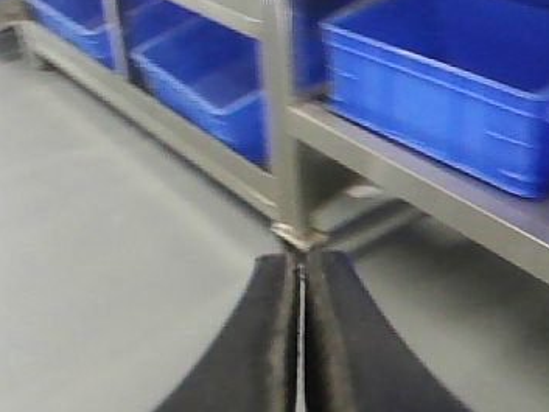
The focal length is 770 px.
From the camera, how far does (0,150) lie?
213.0 centimetres

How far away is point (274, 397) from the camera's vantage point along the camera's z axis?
80mm

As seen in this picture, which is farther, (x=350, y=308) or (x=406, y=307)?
(x=406, y=307)

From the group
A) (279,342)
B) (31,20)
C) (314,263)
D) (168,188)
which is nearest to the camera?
(279,342)

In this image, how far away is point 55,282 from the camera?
1650 mm

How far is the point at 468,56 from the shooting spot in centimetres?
143.4

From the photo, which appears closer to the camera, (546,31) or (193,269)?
(546,31)

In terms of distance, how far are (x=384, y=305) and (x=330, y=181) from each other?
271 mm

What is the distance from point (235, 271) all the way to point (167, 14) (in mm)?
758

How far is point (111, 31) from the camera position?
194.7cm

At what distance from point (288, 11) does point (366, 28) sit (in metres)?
0.153

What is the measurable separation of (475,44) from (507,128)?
1.289 ft

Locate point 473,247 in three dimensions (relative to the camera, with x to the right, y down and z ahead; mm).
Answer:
(423, 89, 1649)

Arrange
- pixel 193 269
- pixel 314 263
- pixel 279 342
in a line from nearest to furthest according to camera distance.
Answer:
pixel 279 342 < pixel 314 263 < pixel 193 269

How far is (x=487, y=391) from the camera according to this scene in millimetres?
1343

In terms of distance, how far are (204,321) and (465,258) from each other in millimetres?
555

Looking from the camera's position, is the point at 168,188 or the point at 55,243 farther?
the point at 168,188

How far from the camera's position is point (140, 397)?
1.379 meters

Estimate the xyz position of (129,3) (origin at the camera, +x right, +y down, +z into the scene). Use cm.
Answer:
(-36.6, -51.0, 191.3)

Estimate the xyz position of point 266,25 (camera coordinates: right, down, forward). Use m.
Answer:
(-0.015, -0.321, 1.345)

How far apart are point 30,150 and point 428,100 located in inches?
51.51

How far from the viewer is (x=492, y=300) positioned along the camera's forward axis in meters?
1.519

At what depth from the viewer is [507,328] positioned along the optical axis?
145.8 centimetres
